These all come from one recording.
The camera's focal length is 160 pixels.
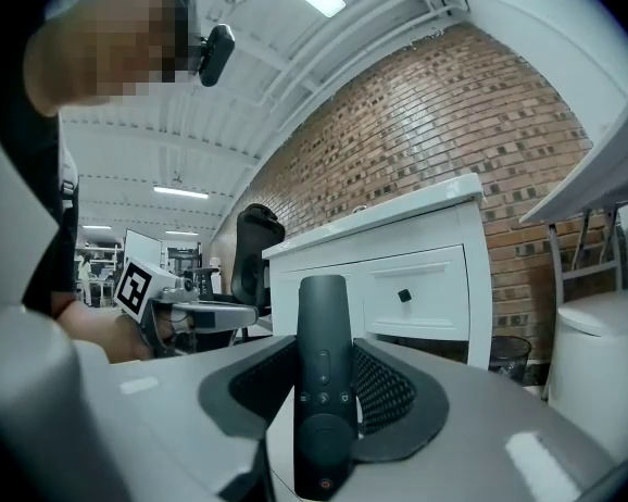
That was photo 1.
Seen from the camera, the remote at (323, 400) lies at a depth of 0.077 m.
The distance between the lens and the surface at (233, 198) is 3.829 m.
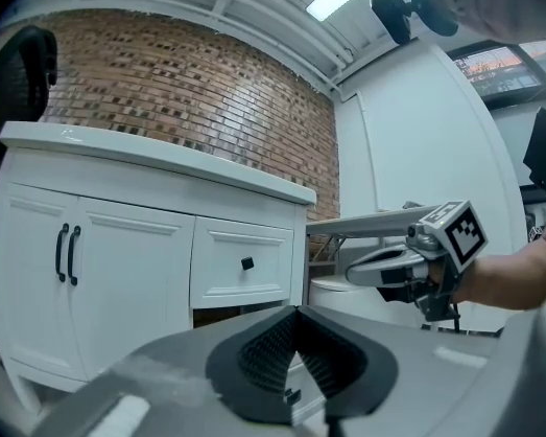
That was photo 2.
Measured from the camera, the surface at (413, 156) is 0.882 m away.
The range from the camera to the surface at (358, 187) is 1.254 m.
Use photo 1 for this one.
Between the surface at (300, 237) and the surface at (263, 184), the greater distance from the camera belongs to the surface at (263, 184).
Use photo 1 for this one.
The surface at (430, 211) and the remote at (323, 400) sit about 0.427 m from each other.
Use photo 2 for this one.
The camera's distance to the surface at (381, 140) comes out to 1.102 m.
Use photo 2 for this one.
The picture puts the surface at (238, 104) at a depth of 0.962 m.
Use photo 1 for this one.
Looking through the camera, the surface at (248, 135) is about 2.232 m away.
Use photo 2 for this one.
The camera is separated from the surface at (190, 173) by 0.357 m.
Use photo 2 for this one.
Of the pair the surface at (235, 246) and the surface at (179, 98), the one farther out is the surface at (179, 98).
